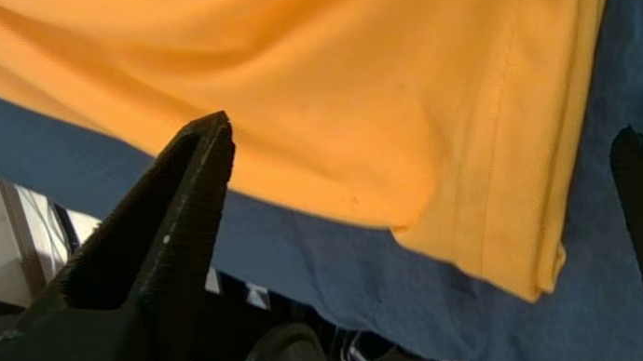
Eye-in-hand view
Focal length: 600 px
Prompt: The surface at column 583, row 152 is how far from the camera in cm? Answer in JSON.
Response: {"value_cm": 13.4}

Prompt: Is the surface at column 448, row 233 more in the foreground than the surface at column 47, row 123? Answer in JSON.
Response: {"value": true}

Prompt: Which lies at the greater depth: the surface at column 453, row 214 or the surface at column 293, row 195? Answer in JSON.
Response: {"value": "surface at column 293, row 195"}

